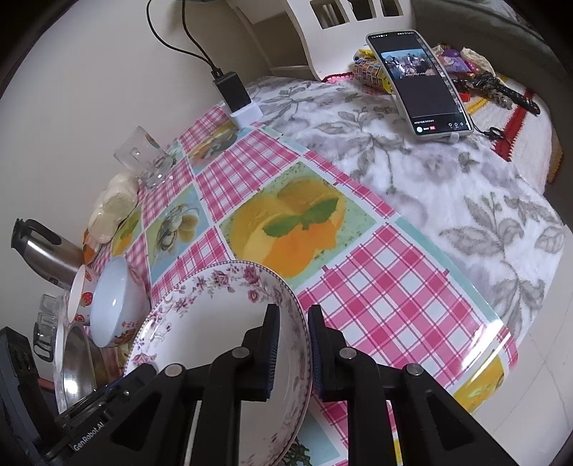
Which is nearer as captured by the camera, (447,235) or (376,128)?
(447,235)

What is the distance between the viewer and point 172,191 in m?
0.314

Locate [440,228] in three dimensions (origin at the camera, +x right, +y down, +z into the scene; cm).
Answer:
(11.5, -1.8, 13.9)

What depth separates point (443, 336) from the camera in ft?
0.356

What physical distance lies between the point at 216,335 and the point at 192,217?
6.28 inches

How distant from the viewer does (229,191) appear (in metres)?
0.252

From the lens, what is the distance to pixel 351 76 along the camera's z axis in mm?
301

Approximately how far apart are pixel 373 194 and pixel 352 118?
0.129m

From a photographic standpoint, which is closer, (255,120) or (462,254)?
(462,254)

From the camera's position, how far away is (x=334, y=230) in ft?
0.571

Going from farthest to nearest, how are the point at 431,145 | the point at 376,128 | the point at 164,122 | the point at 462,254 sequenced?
the point at 164,122 → the point at 376,128 → the point at 431,145 → the point at 462,254

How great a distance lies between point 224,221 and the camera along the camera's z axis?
22.9cm

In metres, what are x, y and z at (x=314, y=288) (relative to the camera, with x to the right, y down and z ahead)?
(0.018, 0.026, 0.160)

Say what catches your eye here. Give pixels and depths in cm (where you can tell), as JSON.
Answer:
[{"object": "charger", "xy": [236, 93], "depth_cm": 27.8}, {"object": "steel kettle", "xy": [47, 251]}, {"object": "propped phone", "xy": [419, 82]}]

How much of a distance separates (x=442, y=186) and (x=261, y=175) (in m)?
0.189

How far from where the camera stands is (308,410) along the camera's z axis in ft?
0.397

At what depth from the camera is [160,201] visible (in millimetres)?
317

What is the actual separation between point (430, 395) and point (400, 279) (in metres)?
0.095
